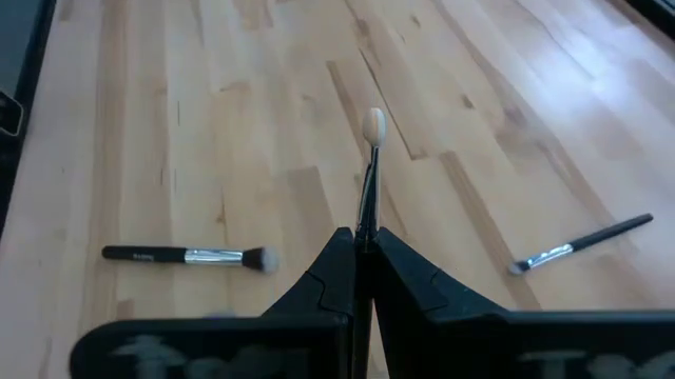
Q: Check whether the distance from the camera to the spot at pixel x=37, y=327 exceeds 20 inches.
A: No
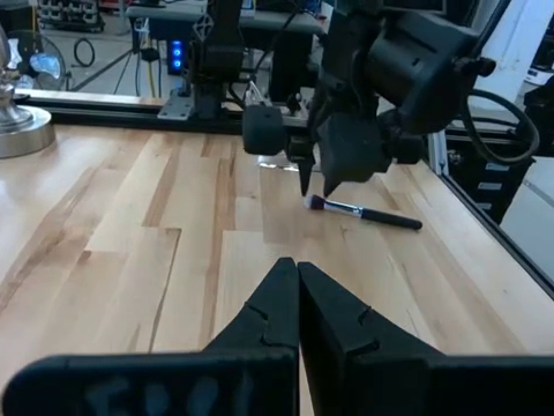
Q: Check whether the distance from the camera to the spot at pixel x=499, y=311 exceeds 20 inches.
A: No
